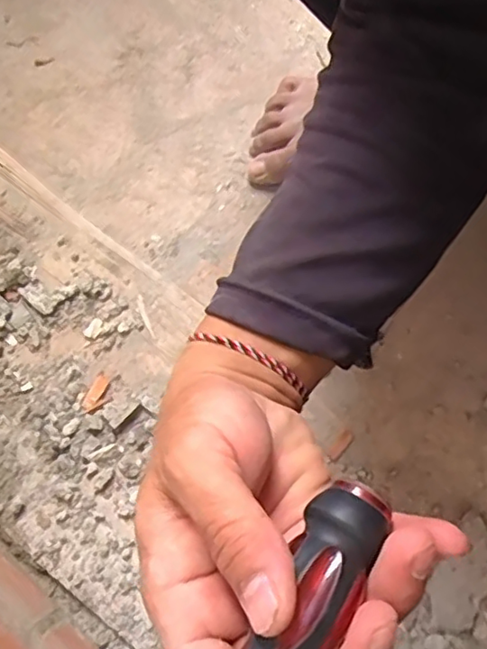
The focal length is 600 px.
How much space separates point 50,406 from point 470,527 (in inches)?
13.32

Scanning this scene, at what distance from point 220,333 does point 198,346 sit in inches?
0.45

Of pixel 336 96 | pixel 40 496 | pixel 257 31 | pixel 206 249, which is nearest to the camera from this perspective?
pixel 336 96

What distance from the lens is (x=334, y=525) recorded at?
197 mm

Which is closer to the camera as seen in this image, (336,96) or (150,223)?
(336,96)

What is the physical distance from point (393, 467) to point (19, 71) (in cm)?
48.8

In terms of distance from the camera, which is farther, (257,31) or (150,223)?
(257,31)

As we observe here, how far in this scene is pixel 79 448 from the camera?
1.557 ft

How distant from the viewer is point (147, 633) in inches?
17.90

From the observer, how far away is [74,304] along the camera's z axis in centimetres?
50.7

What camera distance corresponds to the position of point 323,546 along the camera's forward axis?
19.1 cm

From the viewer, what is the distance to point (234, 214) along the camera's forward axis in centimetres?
53.6

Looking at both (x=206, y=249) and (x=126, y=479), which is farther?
(x=206, y=249)

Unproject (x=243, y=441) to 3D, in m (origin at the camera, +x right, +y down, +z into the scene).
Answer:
(0.000, 0.040, 0.209)

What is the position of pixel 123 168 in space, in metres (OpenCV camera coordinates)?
(-0.110, -0.143, 0.539)

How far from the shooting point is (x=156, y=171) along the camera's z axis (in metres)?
0.540

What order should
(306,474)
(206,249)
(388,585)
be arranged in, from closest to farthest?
(388,585) < (306,474) < (206,249)

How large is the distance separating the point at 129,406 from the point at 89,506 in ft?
0.272

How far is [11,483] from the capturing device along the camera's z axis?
0.473m

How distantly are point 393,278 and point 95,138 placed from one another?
36.9cm

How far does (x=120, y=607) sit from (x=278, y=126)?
41.8 cm

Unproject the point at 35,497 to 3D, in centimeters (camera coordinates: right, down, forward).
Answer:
(-16.6, 13.7, 47.1)

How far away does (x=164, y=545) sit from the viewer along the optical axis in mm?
205
